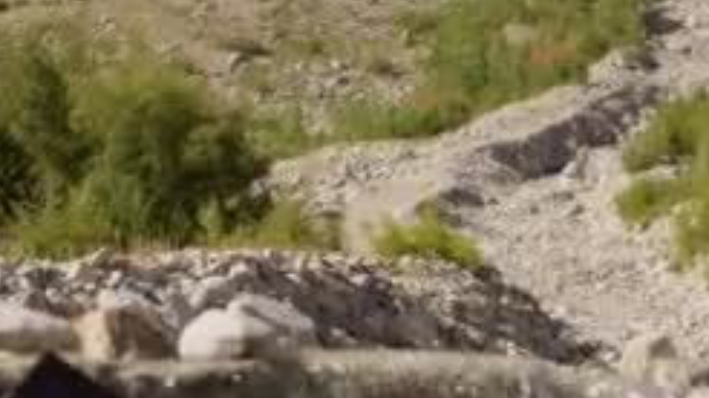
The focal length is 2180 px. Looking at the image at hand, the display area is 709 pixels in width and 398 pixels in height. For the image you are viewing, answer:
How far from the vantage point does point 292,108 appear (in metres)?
29.8

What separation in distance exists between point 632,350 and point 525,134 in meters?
18.1

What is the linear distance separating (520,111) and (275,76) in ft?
16.2

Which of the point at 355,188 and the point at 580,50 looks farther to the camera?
the point at 580,50

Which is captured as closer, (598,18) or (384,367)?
(384,367)

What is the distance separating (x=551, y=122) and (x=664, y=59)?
5.73 m

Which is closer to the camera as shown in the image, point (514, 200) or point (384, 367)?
point (384, 367)

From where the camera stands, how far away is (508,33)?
1317 inches

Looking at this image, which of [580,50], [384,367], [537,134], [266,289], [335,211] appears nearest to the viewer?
[384,367]

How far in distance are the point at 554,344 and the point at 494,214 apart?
7074 mm

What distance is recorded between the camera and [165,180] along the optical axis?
55.8ft

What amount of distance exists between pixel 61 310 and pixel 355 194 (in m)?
14.3

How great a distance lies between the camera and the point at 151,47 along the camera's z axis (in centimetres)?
3144

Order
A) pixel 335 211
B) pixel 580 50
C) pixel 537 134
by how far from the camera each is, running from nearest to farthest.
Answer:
pixel 335 211, pixel 537 134, pixel 580 50

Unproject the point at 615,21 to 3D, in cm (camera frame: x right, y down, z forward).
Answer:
(396, -269, 3299)

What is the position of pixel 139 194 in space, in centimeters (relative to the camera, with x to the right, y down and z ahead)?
(-161, -3, 1642)

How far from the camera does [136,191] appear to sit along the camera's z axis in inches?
647

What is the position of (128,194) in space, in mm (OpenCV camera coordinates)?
(-1684, -31, 16302)

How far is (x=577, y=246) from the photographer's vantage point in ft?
69.6

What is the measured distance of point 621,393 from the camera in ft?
22.7

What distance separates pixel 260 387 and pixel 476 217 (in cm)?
1552

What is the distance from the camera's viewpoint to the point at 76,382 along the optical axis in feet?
17.7

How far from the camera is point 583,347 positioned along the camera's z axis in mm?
15691
